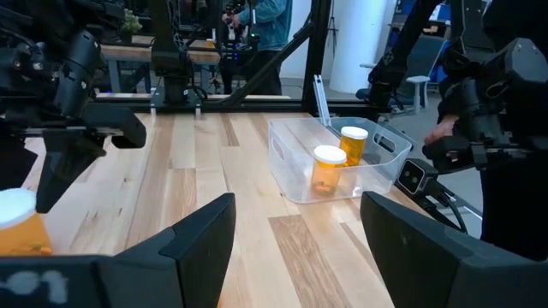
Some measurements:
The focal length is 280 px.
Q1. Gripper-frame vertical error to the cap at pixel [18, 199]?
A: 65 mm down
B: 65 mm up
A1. A

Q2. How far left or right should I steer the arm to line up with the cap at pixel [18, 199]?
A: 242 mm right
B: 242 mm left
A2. B

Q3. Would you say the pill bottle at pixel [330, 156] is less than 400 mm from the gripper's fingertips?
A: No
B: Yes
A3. B

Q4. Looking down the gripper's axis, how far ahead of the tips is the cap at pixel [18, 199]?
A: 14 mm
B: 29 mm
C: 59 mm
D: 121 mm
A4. D

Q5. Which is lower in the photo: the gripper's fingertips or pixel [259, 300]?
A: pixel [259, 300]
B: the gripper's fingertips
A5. A

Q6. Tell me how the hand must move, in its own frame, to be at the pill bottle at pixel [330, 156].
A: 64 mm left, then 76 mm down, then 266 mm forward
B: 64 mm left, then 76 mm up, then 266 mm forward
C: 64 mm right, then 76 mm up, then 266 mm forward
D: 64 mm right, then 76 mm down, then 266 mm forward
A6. D

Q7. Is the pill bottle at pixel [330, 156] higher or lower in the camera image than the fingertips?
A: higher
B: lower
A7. A

